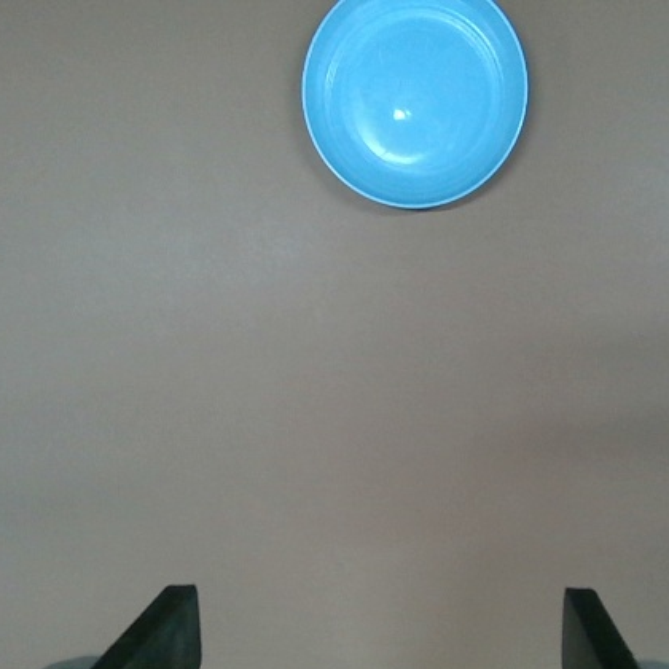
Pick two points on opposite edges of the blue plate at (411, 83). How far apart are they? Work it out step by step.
Actual size: about 19.8 cm
Edge pixels: (303, 104), (526, 104)
Size in the image = 526 - 303 = 223 px
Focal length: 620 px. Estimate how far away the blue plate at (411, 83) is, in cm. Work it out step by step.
Depth = focal length * actual size / size in the image = 620 * 19.8 / 223 = 55.0 cm
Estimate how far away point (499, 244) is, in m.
0.587
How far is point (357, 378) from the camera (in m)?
0.613
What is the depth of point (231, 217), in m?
0.588
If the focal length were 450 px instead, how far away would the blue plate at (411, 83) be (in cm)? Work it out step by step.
Depth = focal length * actual size / size in the image = 450 * 19.8 / 223 = 40.0 cm
